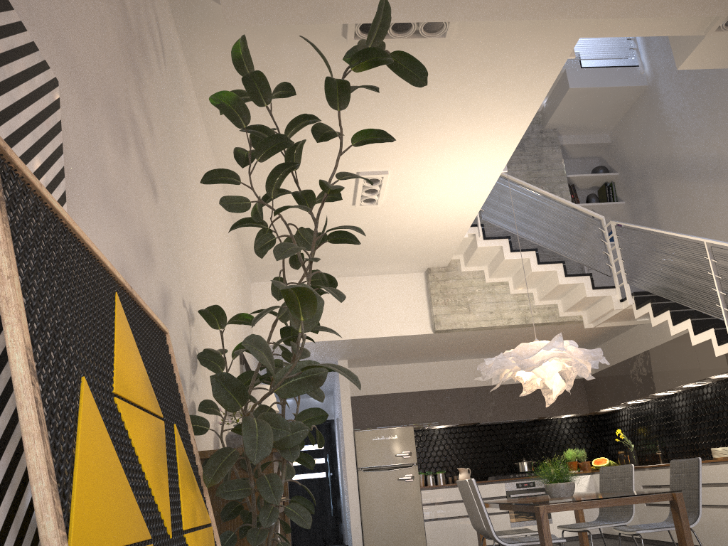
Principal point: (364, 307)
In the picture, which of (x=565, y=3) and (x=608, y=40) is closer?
(x=565, y=3)

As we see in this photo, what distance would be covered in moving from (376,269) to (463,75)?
3.80 meters

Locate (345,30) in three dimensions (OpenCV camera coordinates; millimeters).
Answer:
(-113, -1660, 3766)

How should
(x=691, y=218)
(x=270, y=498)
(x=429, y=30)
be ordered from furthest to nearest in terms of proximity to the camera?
1. (x=691, y=218)
2. (x=429, y=30)
3. (x=270, y=498)

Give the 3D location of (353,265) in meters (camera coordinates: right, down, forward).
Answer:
(-0.13, -0.51, 7.68)

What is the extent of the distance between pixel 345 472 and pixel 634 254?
4.74 m

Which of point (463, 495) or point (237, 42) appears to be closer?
point (237, 42)

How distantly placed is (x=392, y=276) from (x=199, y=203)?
430cm

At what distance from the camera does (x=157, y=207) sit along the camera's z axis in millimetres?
2828

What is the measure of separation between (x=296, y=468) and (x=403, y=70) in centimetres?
1014

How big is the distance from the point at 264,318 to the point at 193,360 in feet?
14.3

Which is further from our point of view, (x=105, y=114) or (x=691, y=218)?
(x=691, y=218)

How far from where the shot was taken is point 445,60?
13.5 ft

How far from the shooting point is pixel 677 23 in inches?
157

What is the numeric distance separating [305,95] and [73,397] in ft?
11.6

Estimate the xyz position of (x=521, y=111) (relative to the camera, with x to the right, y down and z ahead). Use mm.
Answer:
(1193, -1488, 4770)

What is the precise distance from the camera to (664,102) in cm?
762

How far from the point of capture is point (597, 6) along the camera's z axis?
3.59 metres

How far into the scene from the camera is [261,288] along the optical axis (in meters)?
7.94

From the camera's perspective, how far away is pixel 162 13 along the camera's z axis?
3240 millimetres

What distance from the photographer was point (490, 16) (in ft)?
11.8

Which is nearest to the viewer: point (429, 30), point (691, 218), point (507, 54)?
point (429, 30)

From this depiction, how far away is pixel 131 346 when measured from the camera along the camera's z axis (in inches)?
71.8
